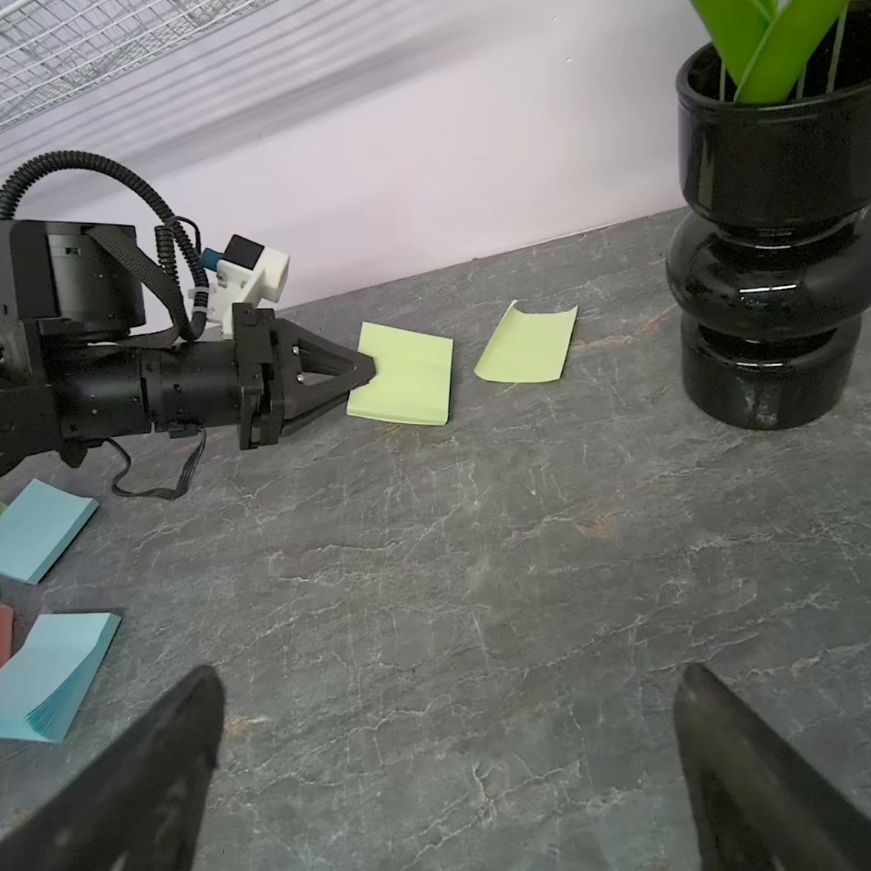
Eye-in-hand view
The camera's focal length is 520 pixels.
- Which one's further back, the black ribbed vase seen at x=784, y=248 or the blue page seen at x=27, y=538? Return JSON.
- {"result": "blue page"}
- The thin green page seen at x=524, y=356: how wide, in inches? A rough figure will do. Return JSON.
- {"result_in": 3}
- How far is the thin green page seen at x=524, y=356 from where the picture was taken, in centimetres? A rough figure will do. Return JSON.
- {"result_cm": 42}
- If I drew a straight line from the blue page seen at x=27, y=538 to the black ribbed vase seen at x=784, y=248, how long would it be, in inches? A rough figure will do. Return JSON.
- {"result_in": 24}
